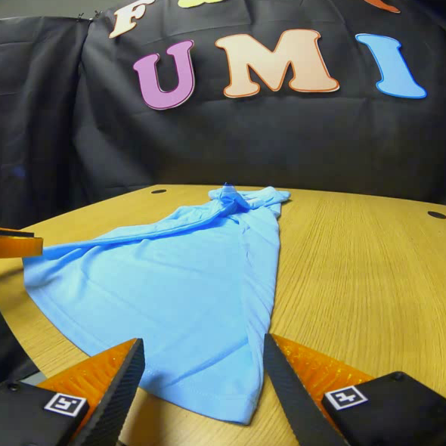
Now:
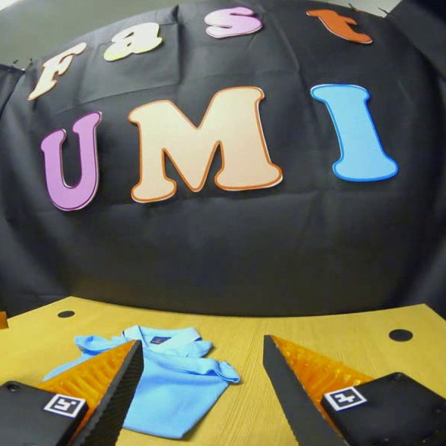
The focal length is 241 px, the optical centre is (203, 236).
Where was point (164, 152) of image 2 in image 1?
[248, 66]
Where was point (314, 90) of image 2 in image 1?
[357, 36]
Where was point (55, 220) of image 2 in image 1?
[149, 119]
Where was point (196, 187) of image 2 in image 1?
[275, 88]
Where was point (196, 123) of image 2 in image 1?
[271, 49]
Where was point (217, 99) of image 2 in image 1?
[285, 35]
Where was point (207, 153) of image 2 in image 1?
[282, 67]
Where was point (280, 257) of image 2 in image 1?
[339, 142]
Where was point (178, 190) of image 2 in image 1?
[261, 90]
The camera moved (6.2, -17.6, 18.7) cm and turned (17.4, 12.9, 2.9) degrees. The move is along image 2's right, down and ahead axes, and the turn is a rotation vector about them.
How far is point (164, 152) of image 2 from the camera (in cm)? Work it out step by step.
Same point in image 1: (248, 66)
Lens distortion: too large to triangulate
Depth: about 53.8 cm
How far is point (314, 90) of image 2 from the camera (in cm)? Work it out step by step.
Same point in image 1: (357, 36)
Lens distortion: too large to triangulate
Depth: about 42.9 cm
